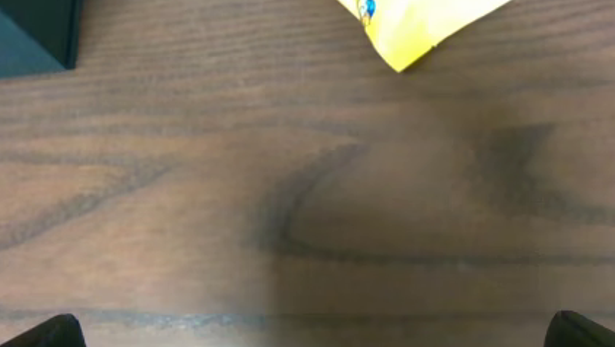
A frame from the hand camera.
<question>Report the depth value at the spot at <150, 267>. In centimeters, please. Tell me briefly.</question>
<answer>That's 18.8 cm.</answer>
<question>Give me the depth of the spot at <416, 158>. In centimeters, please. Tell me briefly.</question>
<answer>Estimated at 19.3 cm.</answer>
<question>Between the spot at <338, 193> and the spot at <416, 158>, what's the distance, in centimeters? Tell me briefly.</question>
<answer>I'd say 3.5 cm.</answer>
